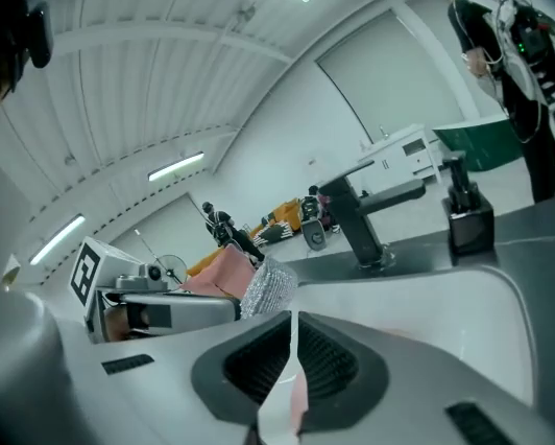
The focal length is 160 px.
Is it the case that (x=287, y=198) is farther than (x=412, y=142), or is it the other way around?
(x=287, y=198)

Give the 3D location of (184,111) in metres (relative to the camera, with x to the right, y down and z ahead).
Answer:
(-1.434, -1.693, 2.006)

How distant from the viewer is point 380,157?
5.933 ft

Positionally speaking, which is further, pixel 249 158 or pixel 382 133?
pixel 249 158

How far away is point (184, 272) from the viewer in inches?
121.94

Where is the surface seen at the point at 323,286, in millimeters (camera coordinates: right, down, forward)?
(103, 144, 327)

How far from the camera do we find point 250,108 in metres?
2.851

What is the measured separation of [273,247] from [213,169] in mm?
2959

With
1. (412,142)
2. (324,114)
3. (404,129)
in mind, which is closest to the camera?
(412,142)

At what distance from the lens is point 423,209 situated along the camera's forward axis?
4.275 feet

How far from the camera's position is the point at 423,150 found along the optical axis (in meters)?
1.414

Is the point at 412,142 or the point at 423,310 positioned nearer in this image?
the point at 423,310

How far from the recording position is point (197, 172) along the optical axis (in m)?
4.437

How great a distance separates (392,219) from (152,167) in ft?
12.900

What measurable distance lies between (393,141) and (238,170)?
3462 millimetres

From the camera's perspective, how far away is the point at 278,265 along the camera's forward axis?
0.147 meters

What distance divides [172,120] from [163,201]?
237.5 cm

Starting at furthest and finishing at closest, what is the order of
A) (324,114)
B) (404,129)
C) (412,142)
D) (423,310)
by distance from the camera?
(324,114), (404,129), (412,142), (423,310)

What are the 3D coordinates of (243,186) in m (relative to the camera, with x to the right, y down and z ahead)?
(-0.906, -0.961, 4.184)

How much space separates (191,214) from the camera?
4172 millimetres

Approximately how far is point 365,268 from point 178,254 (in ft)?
14.630

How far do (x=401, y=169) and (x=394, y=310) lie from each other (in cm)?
225.4

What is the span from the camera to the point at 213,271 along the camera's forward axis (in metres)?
1.218
